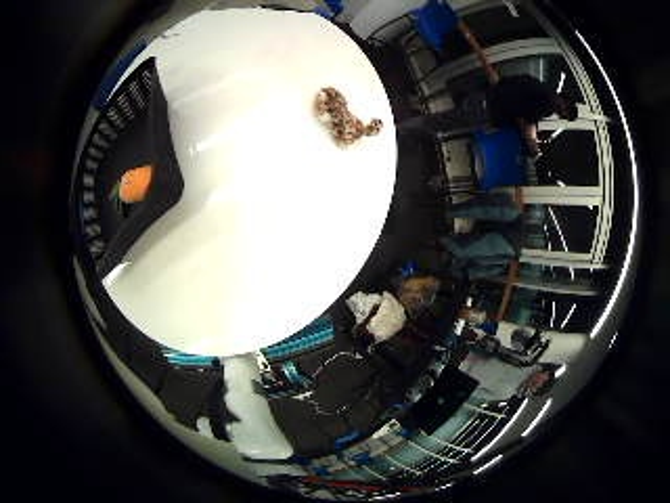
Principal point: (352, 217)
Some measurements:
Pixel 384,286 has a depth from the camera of 125.7 centimeters.
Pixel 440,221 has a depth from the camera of 196.4 centimeters.
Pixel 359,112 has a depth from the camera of 38.3 centimeters.
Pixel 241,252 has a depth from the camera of 25.0 centimeters.
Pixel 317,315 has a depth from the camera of 33.4 centimeters.
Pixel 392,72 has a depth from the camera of 147.3 centimeters.
